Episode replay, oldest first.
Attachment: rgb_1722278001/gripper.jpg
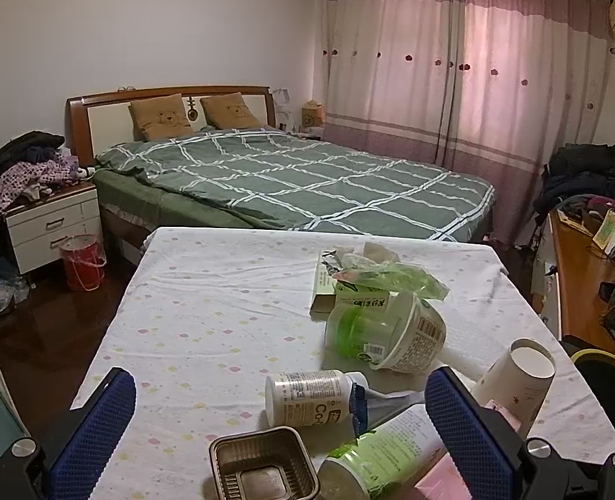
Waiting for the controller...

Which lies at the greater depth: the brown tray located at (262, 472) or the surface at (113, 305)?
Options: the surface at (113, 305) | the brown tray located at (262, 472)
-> the surface at (113, 305)
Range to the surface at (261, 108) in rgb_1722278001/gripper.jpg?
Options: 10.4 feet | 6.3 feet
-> 10.4 feet
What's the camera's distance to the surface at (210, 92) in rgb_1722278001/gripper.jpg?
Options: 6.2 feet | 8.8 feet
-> 8.8 feet
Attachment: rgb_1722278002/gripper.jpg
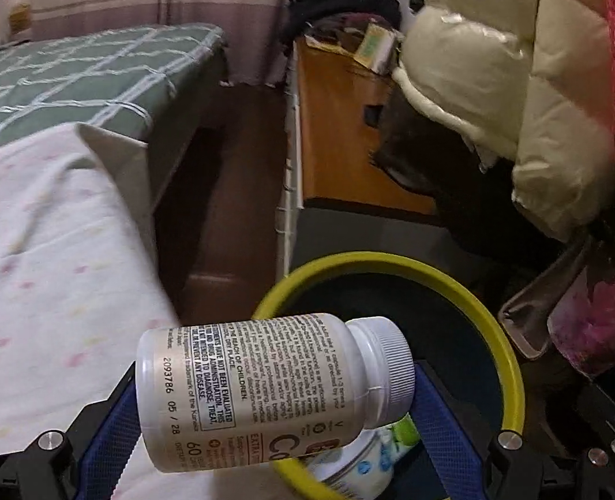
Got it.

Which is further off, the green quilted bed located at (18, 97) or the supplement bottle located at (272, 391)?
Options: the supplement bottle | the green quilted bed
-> the green quilted bed
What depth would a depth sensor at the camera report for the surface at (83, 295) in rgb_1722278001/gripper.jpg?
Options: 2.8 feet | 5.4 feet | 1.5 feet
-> 5.4 feet
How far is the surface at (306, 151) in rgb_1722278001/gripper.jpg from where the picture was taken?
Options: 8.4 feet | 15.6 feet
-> 8.4 feet
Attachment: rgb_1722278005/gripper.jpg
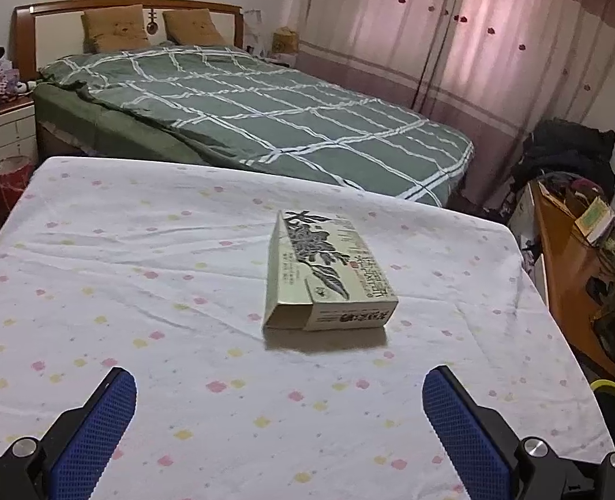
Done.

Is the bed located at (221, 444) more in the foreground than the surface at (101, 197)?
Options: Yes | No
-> Yes
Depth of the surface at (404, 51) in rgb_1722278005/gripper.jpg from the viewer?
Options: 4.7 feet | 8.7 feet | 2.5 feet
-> 8.7 feet
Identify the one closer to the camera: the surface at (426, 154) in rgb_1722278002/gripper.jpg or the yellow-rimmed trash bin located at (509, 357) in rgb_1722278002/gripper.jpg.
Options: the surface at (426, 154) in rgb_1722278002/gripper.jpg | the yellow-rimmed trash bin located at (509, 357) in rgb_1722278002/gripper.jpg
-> the yellow-rimmed trash bin located at (509, 357) in rgb_1722278002/gripper.jpg
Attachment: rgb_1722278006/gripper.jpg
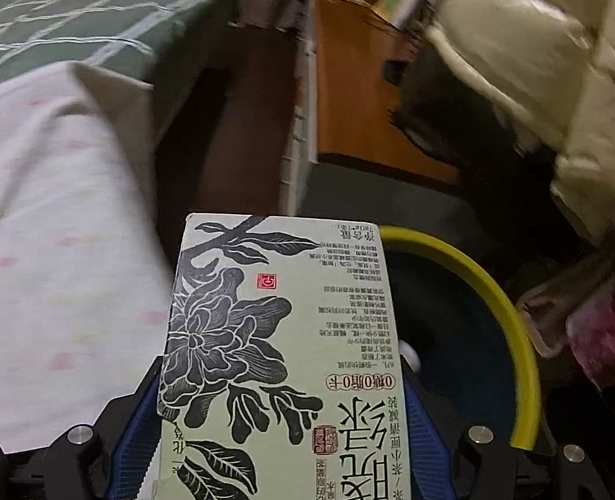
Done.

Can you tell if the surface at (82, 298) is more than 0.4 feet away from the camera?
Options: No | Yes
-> Yes
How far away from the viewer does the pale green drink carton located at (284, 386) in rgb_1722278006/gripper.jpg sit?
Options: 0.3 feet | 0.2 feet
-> 0.3 feet
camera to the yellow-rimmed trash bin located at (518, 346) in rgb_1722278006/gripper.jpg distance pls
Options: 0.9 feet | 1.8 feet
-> 0.9 feet
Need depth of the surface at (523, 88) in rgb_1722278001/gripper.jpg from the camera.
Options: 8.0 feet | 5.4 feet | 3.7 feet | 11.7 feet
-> 8.0 feet
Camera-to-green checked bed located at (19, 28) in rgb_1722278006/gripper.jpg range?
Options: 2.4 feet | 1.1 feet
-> 2.4 feet
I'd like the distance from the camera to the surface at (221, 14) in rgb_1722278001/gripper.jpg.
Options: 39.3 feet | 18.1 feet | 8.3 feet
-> 8.3 feet
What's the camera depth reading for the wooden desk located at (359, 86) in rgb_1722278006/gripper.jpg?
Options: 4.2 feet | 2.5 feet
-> 2.5 feet
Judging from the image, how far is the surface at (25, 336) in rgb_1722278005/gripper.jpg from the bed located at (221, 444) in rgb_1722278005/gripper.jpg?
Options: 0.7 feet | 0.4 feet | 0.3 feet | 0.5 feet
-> 0.5 feet
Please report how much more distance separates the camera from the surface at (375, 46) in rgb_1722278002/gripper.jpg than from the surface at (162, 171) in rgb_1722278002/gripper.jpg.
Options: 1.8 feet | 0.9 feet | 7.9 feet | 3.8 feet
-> 0.9 feet
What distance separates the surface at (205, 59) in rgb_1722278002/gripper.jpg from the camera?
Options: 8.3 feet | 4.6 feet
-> 4.6 feet
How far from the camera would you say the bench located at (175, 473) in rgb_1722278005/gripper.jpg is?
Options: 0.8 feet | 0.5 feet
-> 0.5 feet
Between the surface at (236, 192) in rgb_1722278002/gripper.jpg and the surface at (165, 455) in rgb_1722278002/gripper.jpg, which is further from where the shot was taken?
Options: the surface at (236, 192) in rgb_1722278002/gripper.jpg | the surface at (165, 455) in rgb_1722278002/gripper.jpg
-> the surface at (236, 192) in rgb_1722278002/gripper.jpg
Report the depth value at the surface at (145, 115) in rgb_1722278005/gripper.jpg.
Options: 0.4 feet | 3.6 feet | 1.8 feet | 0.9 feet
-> 3.6 feet
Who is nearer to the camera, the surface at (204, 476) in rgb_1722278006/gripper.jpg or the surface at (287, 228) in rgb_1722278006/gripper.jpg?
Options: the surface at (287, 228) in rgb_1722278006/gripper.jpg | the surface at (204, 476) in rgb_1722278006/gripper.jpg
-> the surface at (204, 476) in rgb_1722278006/gripper.jpg
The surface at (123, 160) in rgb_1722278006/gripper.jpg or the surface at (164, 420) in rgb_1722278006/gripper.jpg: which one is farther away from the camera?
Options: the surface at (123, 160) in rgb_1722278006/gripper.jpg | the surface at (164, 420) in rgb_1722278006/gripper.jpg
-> the surface at (123, 160) in rgb_1722278006/gripper.jpg
